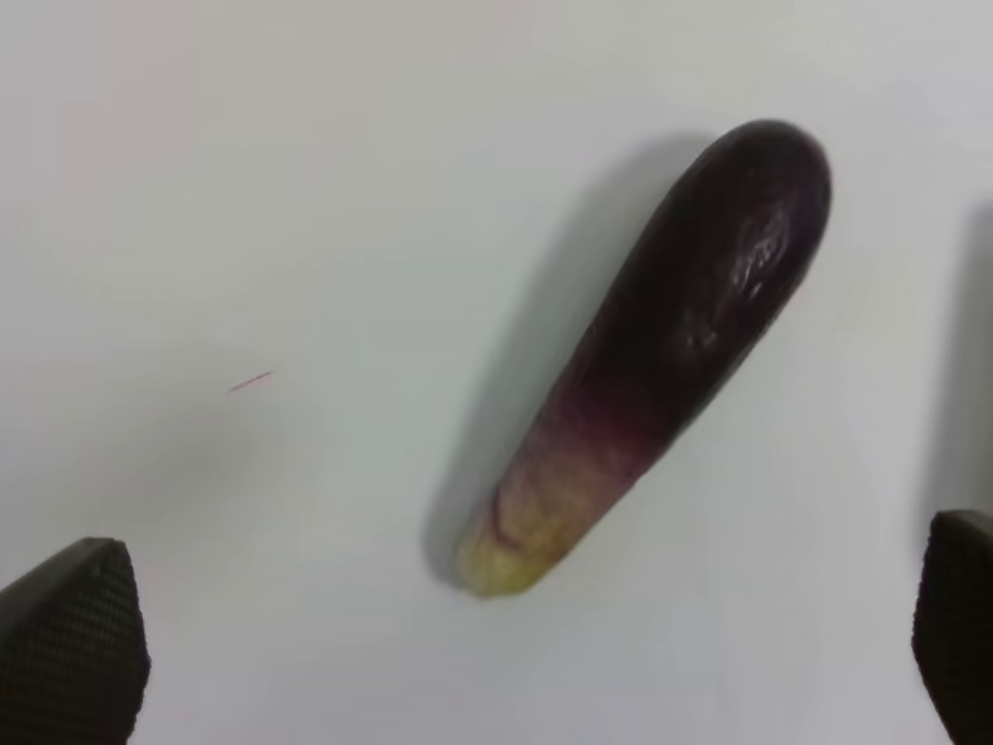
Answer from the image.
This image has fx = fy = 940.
Operator: In which lateral direction, left or right, does the eggplant located at (x=660, y=349) sit relative to the gripper?
Robot: right
Operator: Would a 8 centimeters advance of the TCP along its approach vector fall short of the eggplant located at (x=660, y=349)?
Robot: yes
